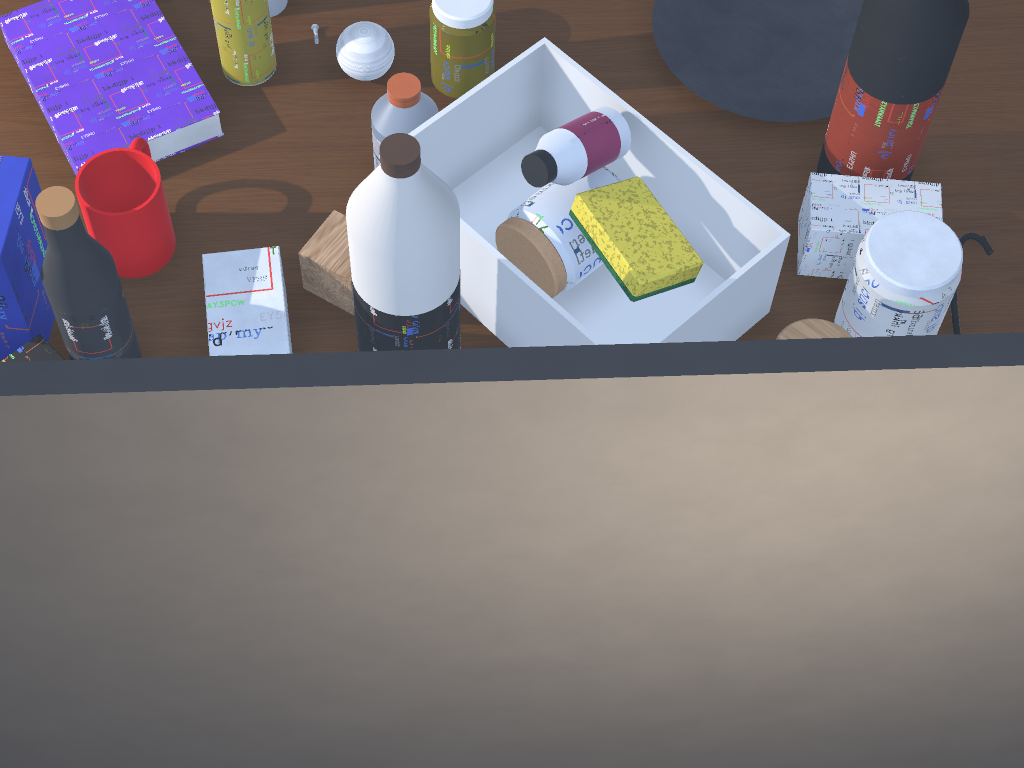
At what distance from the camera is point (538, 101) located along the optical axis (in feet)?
5.42

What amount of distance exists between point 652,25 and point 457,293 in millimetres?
467

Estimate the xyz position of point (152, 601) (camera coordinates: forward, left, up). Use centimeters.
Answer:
(109.0, 22.5, -13.6)

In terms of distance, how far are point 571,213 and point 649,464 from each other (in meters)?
0.58

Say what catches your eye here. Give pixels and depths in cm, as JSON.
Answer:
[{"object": "bottle", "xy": [404, 254], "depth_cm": 132.0}, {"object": "mug", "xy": [122, 190], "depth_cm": 158.9}]

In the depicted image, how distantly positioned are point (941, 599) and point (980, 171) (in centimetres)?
65.0

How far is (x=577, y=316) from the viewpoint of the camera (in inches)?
61.98

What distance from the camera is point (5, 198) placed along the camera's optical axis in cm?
142.8

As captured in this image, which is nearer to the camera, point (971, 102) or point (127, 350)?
point (127, 350)

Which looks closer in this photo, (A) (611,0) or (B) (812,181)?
(B) (812,181)

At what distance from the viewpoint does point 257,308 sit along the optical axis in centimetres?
149.1

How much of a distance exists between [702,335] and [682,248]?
76mm

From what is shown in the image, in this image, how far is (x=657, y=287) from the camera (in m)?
1.47

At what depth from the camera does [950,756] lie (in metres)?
1.43

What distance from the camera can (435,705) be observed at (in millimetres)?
1271

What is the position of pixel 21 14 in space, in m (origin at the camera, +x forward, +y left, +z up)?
(1.702, 0.478, 0.360)

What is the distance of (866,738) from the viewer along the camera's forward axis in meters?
1.38
